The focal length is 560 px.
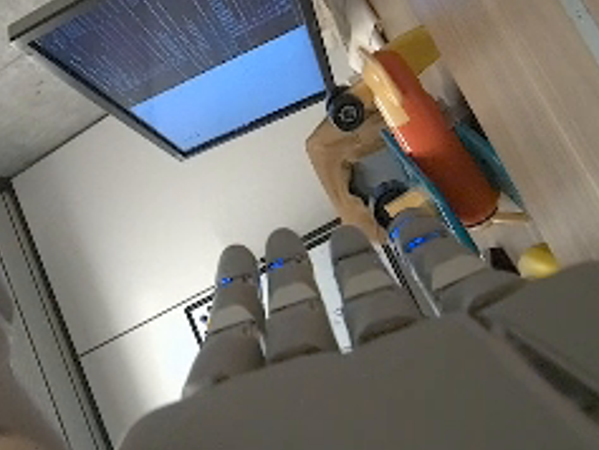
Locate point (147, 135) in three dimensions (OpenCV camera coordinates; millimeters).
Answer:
(-297, -160, 1049)

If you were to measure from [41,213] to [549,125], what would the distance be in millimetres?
2427

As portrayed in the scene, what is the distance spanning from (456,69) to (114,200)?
2074 millimetres

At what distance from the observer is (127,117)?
37.48 inches

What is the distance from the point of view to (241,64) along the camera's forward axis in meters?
0.934

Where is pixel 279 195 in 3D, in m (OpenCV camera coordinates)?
(-0.101, -0.109, 2.312)

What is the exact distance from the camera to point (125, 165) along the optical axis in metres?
2.405

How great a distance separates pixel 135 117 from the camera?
96.2 cm

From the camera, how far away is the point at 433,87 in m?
0.828

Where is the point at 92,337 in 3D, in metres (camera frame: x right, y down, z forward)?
(-0.932, 0.468, 2.379)

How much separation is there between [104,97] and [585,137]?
27.14 inches

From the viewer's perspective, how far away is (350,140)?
183.4 cm

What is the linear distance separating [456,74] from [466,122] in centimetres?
15.8

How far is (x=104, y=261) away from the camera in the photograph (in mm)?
2388

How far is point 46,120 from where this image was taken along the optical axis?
2.157 m

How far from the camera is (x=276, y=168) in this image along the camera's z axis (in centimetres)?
232.3

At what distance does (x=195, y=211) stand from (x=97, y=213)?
1.543ft

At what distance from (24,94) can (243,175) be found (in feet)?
3.038
